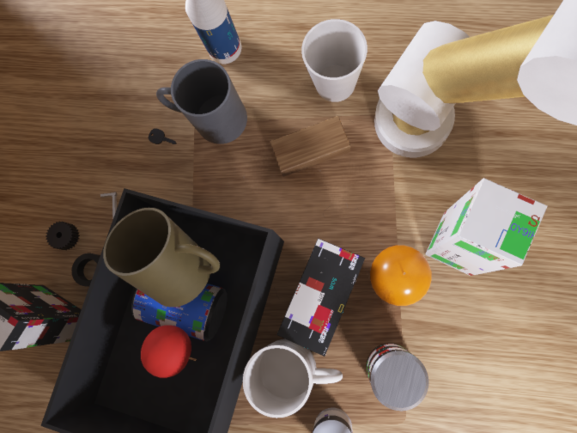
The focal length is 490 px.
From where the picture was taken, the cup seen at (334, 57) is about 29.0 inches away.
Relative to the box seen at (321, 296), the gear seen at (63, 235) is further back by 4.3 inches.
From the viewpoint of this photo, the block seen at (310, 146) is 27.9 inches away.
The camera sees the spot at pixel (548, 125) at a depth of 27.8 inches.
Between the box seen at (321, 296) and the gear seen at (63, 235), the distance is 15.7 inches.
